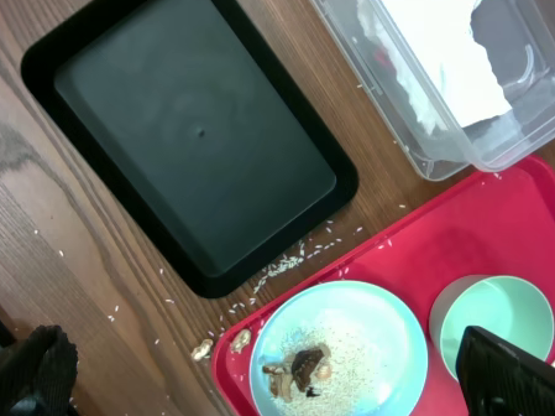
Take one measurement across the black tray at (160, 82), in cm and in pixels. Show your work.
Physical size ≈ 20.8 cm
Opposite edges: (107, 186), (276, 58)
Size in the image = √((276 - 107)² + (186 - 58)²) = 212 px
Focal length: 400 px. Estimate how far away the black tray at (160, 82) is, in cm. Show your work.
Distance from the camera = focal length · physical size / size in the image = 400 · 20.8 / 212 = 39.2 cm
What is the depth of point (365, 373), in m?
0.43
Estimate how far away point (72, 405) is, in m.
0.41
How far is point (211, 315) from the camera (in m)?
0.41
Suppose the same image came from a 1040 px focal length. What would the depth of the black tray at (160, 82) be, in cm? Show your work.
Distance from the camera = focal length · physical size / size in the image = 1040 · 20.8 / 212 = 102.0 cm
